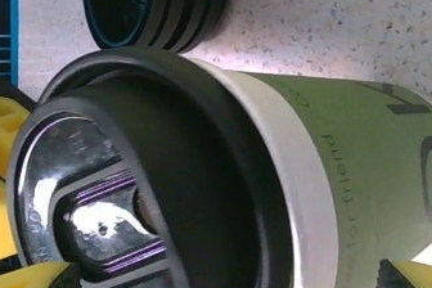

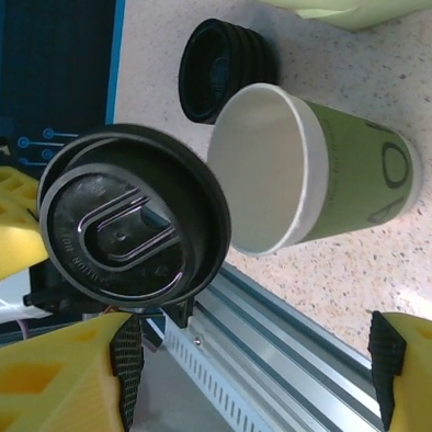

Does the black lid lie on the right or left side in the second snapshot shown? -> left
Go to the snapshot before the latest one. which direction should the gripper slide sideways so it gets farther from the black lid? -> right
